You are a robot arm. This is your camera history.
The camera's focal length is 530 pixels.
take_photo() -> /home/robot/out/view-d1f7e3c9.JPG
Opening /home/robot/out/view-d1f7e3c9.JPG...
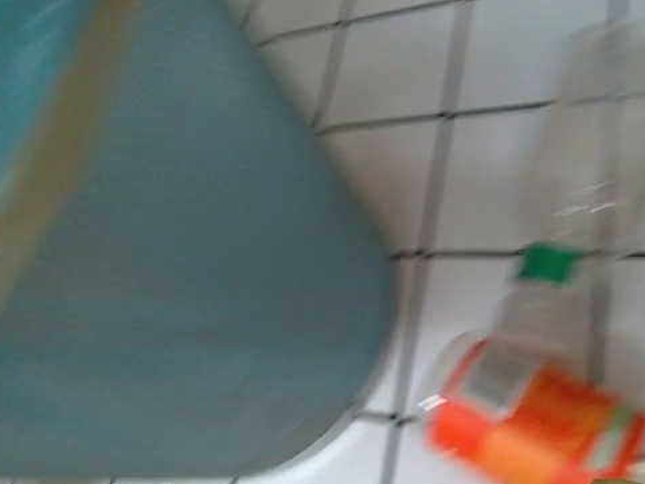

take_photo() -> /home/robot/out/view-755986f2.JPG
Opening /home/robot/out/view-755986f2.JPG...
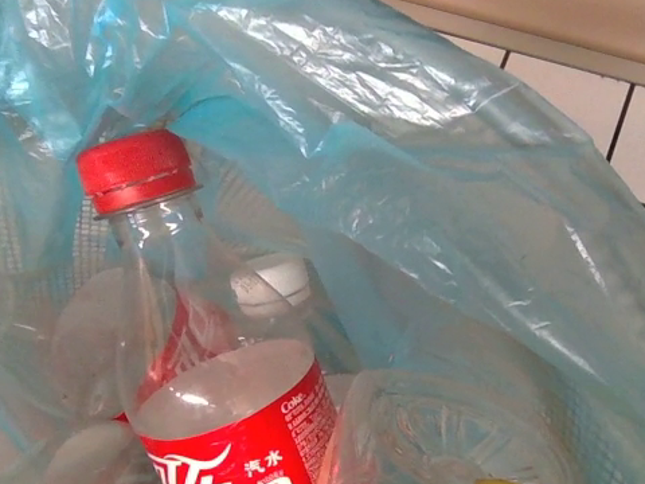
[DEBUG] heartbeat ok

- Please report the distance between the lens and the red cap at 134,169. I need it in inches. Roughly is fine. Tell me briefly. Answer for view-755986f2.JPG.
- Around 6 in.
